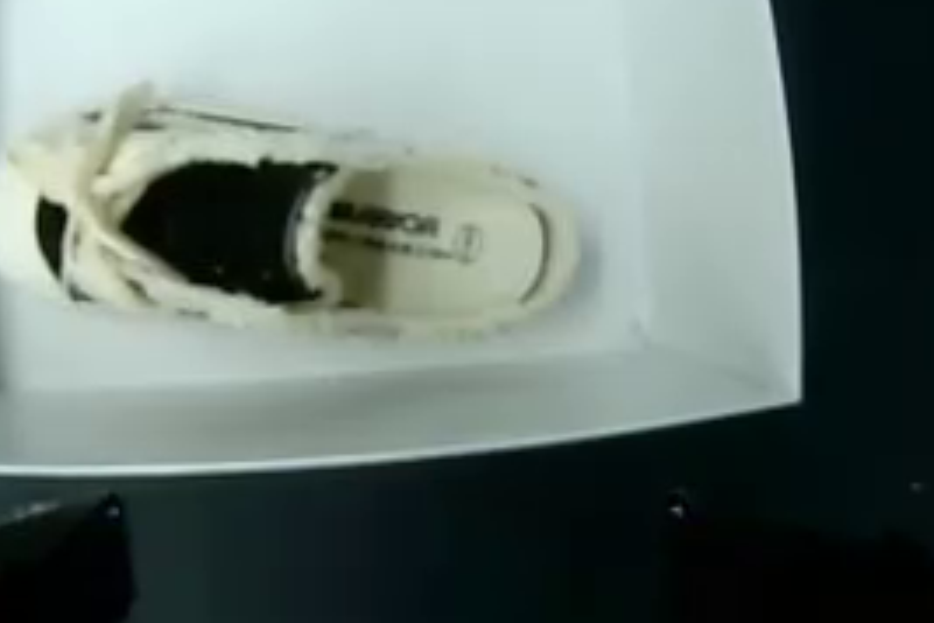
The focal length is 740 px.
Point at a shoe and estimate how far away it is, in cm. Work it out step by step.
Position in the image: (141, 204)
Endpoints: (259, 328), (296, 128)
Apparent size = √((296 − 259)² + (328 − 128)²) = 203 px
Real size ≈ 7.2 cm
Distance from the camera = focal length × real size ÷ apparent size = 740 × 7.2 ÷ 203 = 26.2 cm
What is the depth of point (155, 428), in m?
0.255
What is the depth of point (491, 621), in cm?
34.5
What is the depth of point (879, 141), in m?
0.347
